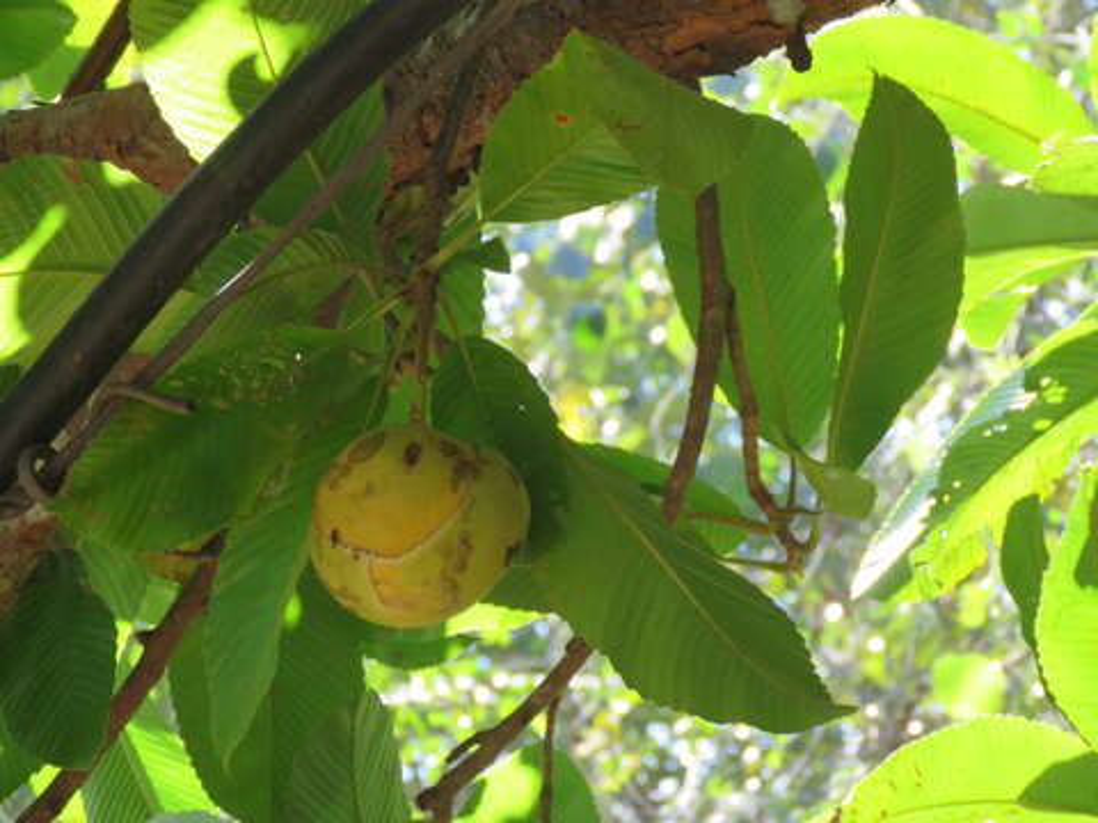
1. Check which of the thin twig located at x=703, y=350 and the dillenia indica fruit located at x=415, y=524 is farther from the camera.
thin twig
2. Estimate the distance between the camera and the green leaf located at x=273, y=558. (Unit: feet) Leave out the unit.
3.6
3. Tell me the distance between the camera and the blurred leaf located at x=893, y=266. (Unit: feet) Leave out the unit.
4.1
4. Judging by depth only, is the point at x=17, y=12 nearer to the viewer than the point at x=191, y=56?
No
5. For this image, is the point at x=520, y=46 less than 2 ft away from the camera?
No
